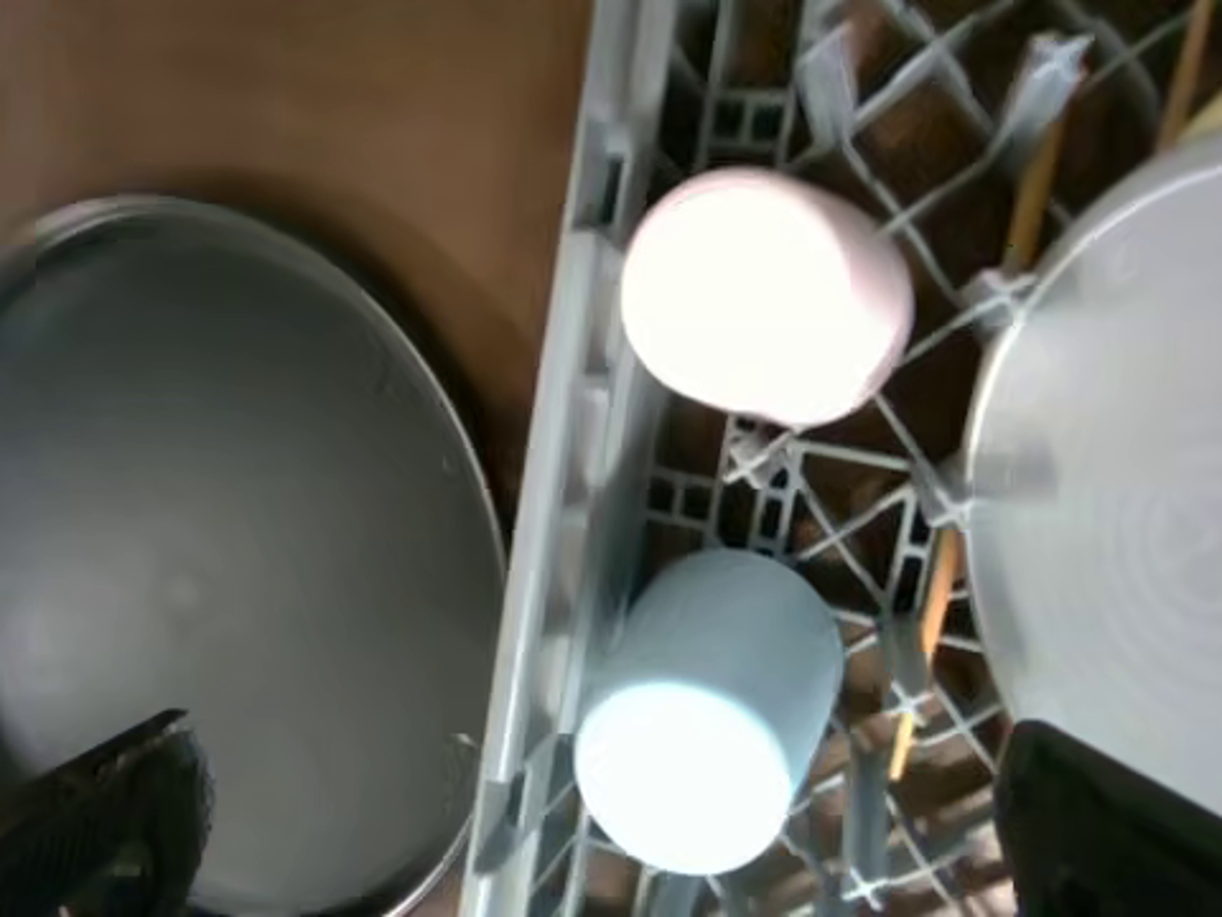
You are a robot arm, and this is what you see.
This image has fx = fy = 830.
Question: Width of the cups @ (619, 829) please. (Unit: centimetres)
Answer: 5.9 centimetres.

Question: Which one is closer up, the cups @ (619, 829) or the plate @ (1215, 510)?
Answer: The plate.

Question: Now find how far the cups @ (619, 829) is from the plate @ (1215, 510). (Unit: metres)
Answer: 0.157 metres.

